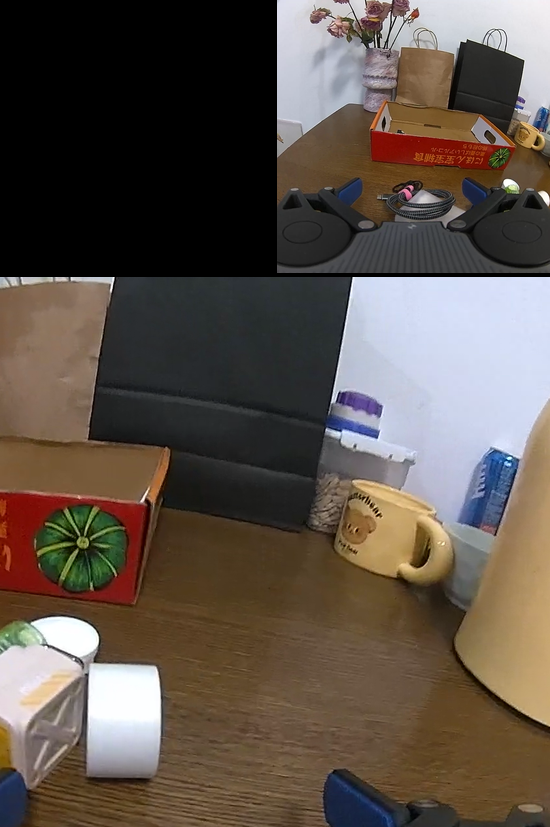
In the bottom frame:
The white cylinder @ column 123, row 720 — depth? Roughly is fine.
Estimated at 6 in.
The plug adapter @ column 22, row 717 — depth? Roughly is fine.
Estimated at 5 in.
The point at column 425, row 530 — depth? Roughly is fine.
Estimated at 19 in.
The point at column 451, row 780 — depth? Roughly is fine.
Estimated at 9 in.
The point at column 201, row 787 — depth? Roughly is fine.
Estimated at 7 in.
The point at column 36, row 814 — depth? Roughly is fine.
Estimated at 6 in.
